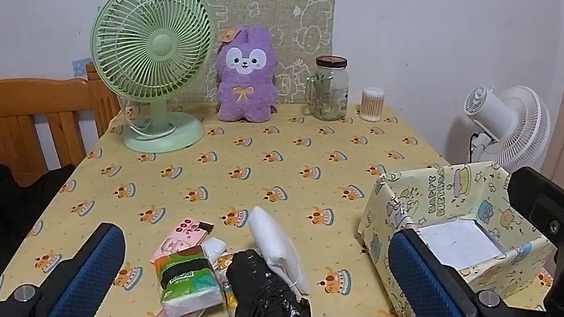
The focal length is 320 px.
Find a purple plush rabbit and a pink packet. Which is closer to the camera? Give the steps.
Purple plush rabbit: pixel (247, 79), depth ≈ 69.8 cm
Pink packet: pixel (182, 237), depth ≈ 37.8 cm
Depths: 37.8 < 69.8
Answer: pink packet
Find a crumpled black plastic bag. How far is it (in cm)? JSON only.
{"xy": [270, 296], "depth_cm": 24.4}
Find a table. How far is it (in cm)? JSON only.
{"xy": [252, 167], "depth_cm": 54.9}
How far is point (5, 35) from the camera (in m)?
0.683
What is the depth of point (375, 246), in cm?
32.4
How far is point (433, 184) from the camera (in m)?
0.338
